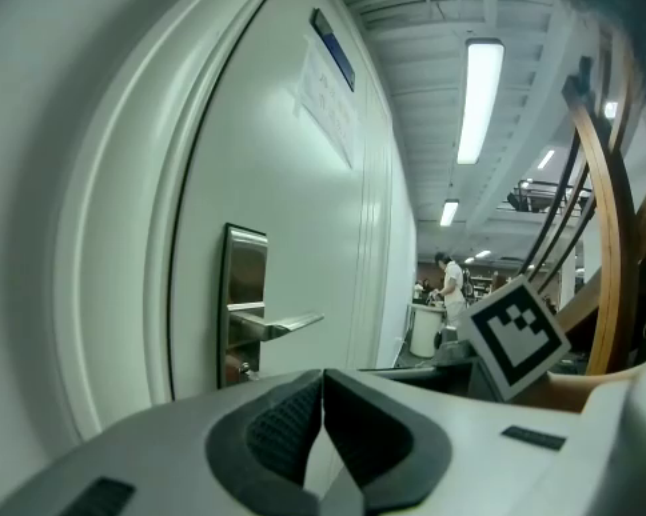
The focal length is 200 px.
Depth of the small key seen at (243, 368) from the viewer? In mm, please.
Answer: Approx. 242 millimeters.
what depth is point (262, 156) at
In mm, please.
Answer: Approx. 277 millimeters.
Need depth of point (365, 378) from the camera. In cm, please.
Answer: Approx. 8.9 centimeters.
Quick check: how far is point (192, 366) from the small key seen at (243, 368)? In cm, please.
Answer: Approx. 7.4 centimeters.
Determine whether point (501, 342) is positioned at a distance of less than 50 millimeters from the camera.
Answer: No.
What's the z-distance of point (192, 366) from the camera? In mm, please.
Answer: Approx. 188 millimeters.
